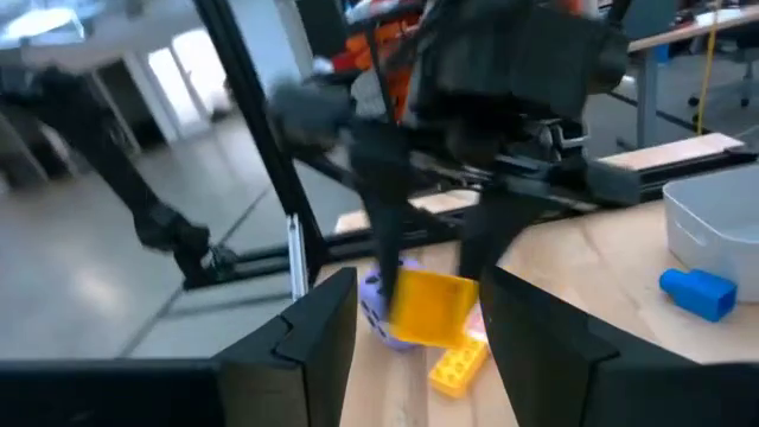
Which horizontal and vertical shift centers the end effector on the yellow brick at 459,363?
A. right by 2.8in / up by 8.9in
B. right by 2.8in / down by 8.9in
C. left by 2.8in / up by 8.9in
D. left by 2.8in / down by 8.9in
=> B.
For the fingers to point straight at the purple die, how much horizontal and vertical travel is needed?
A. right by 0.9in / up by 7.3in
B. right by 0.9in / down by 7.3in
C. left by 0.9in / down by 7.3in
D. left by 0.9in / up by 7.3in
=> C.
The purple die — how far ahead of the fingertips along the approach axis?
A. 11.3in
B. 5.3in
=> A.
Quick one: depth of the yellow brick at 459,363?
A. 15.5in
B. 4.4in
C. 8.3in
=> A.
